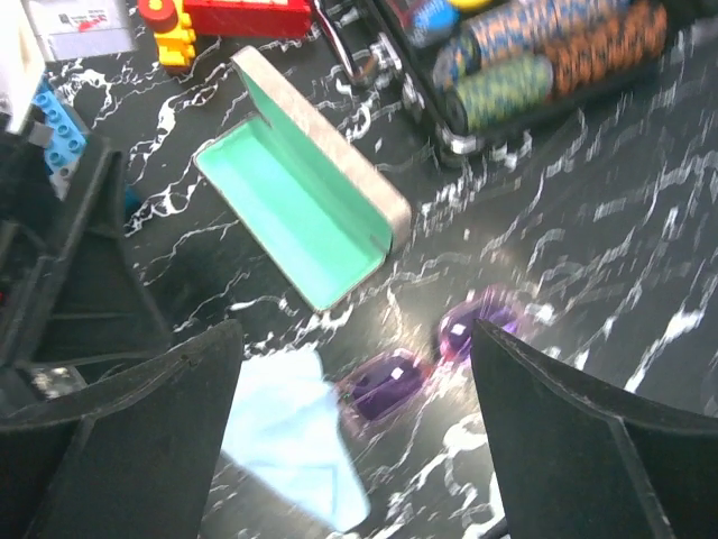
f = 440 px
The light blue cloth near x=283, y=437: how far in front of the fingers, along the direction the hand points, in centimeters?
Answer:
2.9 cm
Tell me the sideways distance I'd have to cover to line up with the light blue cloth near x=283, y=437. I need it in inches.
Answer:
left 2.0 in
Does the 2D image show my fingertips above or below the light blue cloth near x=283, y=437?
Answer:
above
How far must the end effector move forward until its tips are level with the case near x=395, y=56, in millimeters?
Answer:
266 mm
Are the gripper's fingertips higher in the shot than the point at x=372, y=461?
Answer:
yes
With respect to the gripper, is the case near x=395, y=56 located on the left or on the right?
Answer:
right
